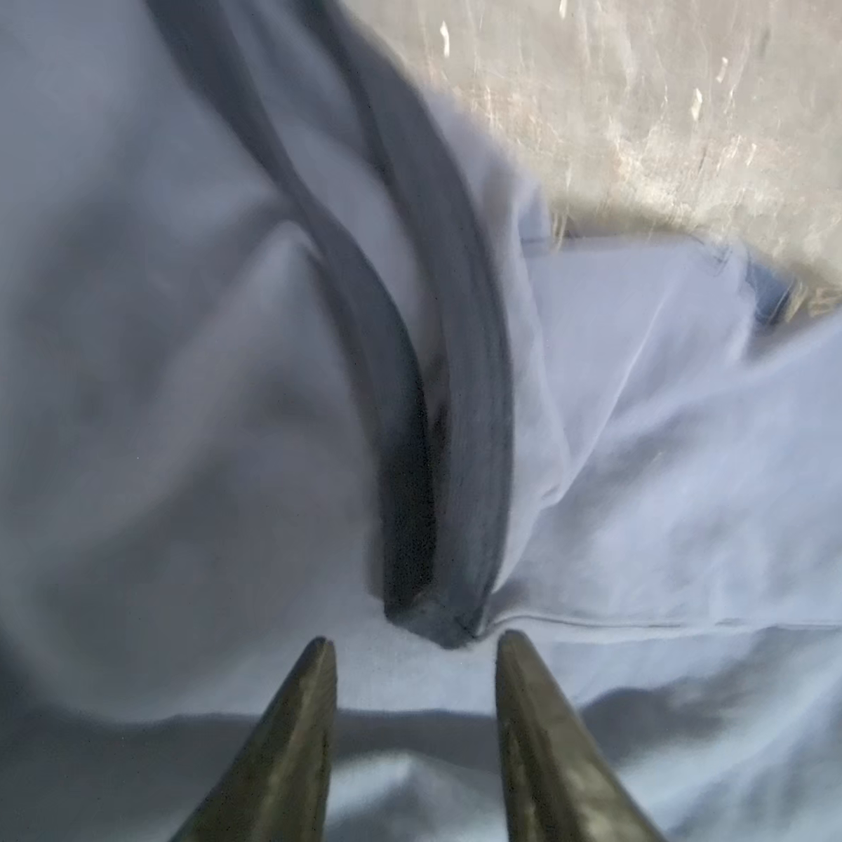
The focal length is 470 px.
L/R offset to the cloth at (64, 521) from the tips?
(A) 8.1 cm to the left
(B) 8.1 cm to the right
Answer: A
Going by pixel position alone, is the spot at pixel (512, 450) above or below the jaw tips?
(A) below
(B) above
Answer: B
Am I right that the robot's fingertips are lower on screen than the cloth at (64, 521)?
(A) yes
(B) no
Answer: A
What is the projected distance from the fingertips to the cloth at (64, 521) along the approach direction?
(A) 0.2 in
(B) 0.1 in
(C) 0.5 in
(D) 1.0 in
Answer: D
